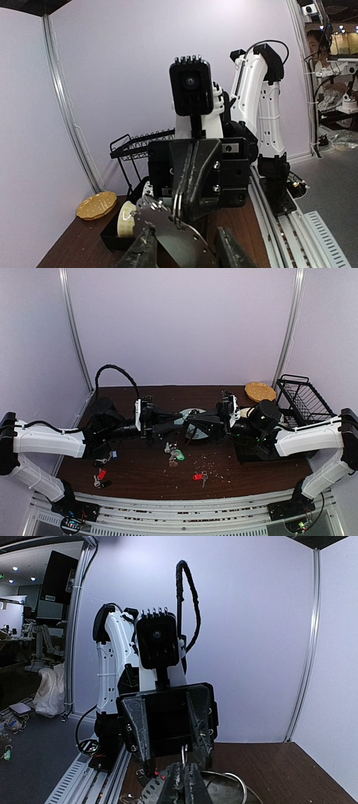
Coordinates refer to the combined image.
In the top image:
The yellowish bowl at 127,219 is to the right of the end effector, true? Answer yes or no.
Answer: No
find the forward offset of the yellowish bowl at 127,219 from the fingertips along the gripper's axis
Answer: 25.3 cm
